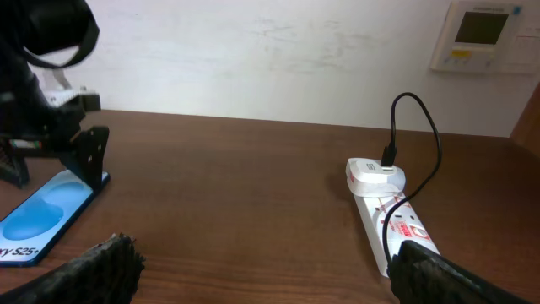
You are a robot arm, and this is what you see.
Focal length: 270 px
what depth is the spot at pixel (52,114) at
a. 19.0 cm
b. 66.8 cm
c. 43.9 cm
d. 28.9 cm
=> d
From the camera's point of view, which is nearer: the spot at pixel (453,164) or the spot at pixel (308,193)?
a. the spot at pixel (308,193)
b. the spot at pixel (453,164)
=> a
camera to the spot at pixel (331,24) longer than camera to the spot at pixel (335,246)?
a. Yes
b. No
=> a
What's the camera's distance to the spot at pixel (524,176)?
a. 48.6 cm
b. 101.8 cm
=> a
